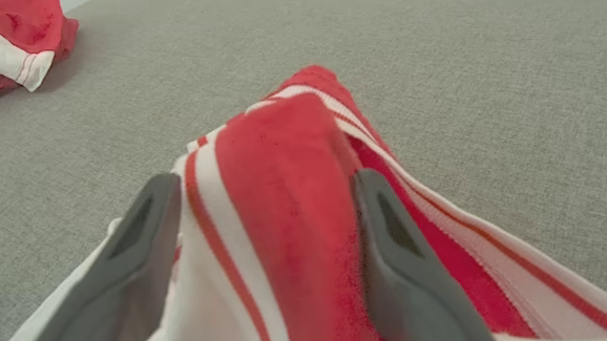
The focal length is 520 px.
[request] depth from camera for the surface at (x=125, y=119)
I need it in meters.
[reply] Approximately 0.31m.
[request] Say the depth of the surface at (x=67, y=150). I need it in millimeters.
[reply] Approximately 305mm.
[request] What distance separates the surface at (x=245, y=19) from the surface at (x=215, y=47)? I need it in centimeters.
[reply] Approximately 5cm.
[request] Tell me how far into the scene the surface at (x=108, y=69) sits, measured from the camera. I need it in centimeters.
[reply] Approximately 38cm.
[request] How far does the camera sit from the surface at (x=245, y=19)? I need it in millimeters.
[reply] Approximately 401mm.
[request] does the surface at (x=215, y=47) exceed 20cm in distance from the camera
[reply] Yes.
